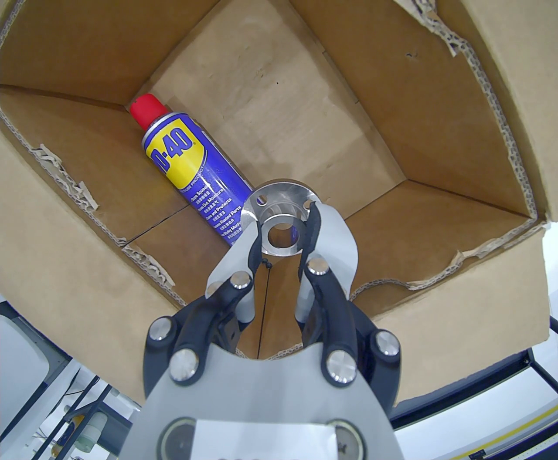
Q: Estimate the camera's range to the spot at [52, 160]. [cm]
A: 13.1 cm
Q: Quick sanity check: the spot at [55, 127] more than 9 cm out from the camera? Return a boolean.
A: true
Q: ok so the spray can at [187, 170] and the box at [349, 131], which one is further away from the camera in this shot
A: the box
Q: Along the viewing direction, how far away is the round metal flange at [281, 204] (cm)?
A: 12.6 cm
Q: Is the spot at [267, 304] less than 50 cm away from where the picture was taken? Return a boolean.
A: true
Q: What is the Euclidean distance between the round metal flange at [281, 204] and the box at [349, 131] (cm)?
A: 16.8 cm
